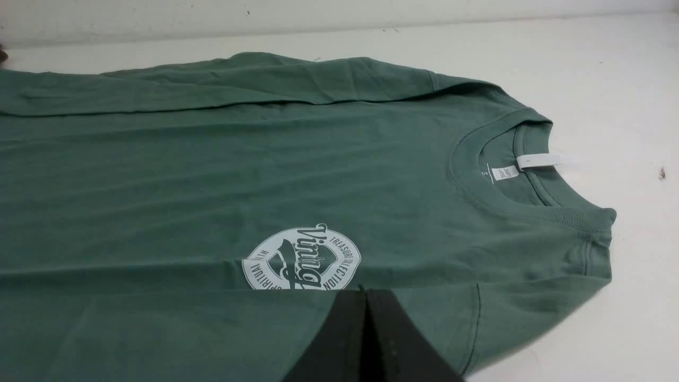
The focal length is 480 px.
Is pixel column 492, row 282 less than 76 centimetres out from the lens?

yes

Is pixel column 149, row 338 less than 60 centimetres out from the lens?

yes

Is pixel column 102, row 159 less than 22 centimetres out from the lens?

no

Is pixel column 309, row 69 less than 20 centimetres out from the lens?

no

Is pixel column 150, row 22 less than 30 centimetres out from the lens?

no

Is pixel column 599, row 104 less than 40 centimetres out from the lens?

no

